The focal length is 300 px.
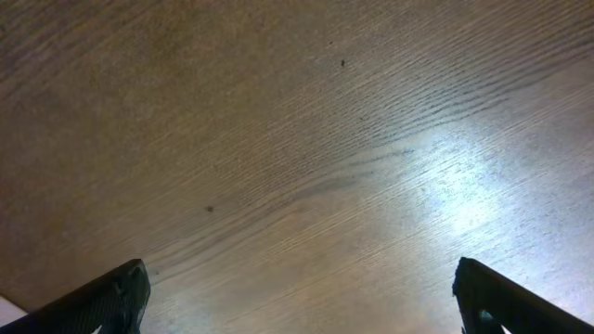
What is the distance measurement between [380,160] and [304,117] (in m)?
0.068

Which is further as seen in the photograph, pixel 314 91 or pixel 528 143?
pixel 528 143

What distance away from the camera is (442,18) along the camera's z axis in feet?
0.639

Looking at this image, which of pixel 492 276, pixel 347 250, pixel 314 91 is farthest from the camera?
pixel 347 250

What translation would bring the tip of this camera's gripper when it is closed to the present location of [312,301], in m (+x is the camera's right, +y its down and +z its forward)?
(0.017, 0.092, 0.188)

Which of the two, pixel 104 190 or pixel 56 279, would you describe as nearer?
pixel 104 190

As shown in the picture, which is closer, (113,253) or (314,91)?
(314,91)

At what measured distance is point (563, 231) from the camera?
277 mm

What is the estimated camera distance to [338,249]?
261 mm

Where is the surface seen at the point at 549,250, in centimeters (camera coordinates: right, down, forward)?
(24.4, 8.0, 28.4)

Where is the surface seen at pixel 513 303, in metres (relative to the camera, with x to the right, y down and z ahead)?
(0.051, 0.032, 0.069)

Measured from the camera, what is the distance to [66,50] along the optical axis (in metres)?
0.182

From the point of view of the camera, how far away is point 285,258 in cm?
26.0

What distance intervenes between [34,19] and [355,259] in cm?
28.2

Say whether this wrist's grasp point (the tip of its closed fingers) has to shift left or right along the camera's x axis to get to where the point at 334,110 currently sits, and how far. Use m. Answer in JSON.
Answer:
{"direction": "right", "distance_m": 0.029}

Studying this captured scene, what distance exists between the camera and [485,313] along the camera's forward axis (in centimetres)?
7.9

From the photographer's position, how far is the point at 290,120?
0.212 m

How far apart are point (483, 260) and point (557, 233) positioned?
0.071m

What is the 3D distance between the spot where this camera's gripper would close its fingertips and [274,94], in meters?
0.138

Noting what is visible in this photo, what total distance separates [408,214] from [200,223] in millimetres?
172

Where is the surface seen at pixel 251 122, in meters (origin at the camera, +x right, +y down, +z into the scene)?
(-0.030, -0.031, 0.210)

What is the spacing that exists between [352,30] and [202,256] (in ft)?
0.680

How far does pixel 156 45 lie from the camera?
7.29 inches

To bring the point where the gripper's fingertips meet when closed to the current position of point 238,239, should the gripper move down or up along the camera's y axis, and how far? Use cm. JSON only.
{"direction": "down", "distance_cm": 2.6}

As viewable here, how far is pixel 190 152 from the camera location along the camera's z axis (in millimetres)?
214

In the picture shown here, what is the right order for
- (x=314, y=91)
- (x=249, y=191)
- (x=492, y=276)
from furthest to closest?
1. (x=249, y=191)
2. (x=314, y=91)
3. (x=492, y=276)

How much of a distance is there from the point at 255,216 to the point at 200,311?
11.4 centimetres
